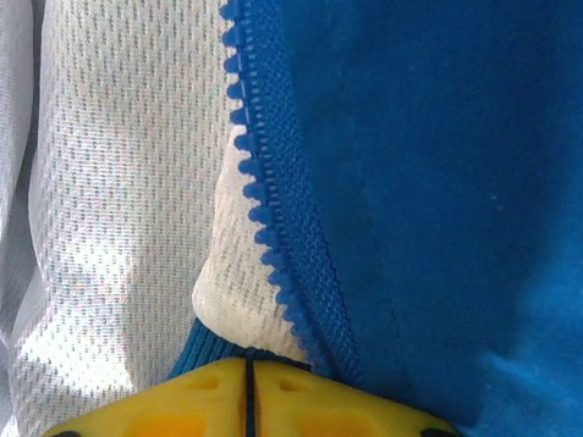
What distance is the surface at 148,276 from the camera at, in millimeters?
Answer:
102 mm.
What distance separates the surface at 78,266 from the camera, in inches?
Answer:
4.0 in.
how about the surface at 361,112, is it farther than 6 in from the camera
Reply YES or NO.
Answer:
NO.
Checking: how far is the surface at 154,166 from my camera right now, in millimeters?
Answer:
97 mm.
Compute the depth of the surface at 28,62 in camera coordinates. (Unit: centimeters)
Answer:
10.1 cm.
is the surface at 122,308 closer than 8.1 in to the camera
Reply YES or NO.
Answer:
YES.
